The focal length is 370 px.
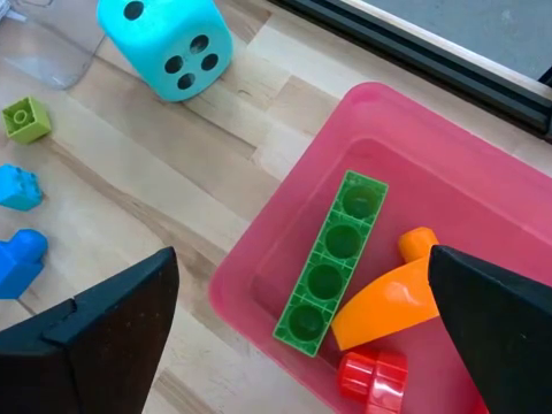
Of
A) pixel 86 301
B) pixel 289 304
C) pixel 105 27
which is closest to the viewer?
pixel 86 301

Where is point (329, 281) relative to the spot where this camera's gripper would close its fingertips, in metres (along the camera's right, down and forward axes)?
(0.026, 0.033, 0.149)

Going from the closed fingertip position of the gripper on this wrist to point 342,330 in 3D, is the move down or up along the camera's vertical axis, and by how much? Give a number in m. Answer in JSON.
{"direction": "down", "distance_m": 0.064}

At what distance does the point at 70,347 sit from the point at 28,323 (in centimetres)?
1.3

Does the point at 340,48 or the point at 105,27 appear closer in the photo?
the point at 105,27

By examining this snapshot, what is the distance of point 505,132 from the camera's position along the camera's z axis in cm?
29.4

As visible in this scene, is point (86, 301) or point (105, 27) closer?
point (86, 301)

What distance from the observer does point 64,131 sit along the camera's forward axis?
362 mm

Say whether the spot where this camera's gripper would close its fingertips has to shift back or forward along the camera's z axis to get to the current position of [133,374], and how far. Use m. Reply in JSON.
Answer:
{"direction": "back", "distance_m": 0.030}

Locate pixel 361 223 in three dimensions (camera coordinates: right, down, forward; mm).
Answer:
(59, 12, 257)

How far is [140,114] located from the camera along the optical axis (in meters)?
0.35

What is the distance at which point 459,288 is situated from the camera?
0.300ft

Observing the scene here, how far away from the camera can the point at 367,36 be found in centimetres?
31.9

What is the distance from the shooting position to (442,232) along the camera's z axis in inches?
11.26

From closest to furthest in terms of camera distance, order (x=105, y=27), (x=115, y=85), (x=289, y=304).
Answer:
(x=289, y=304)
(x=105, y=27)
(x=115, y=85)

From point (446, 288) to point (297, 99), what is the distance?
0.26 m

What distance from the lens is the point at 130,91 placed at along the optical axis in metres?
0.36

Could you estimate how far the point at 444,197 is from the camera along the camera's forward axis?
0.29 m

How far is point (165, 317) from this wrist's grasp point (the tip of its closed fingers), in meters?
0.04

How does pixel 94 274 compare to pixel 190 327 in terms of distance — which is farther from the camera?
pixel 94 274

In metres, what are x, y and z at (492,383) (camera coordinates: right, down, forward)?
(0.048, 0.039, 0.081)

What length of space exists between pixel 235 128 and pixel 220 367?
200 millimetres

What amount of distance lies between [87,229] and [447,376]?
31.6cm

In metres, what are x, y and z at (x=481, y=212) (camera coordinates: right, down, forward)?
(0.158, 0.004, 0.284)

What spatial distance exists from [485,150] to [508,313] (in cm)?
22.6

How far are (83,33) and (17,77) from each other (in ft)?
0.27

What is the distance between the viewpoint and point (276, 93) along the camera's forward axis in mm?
334
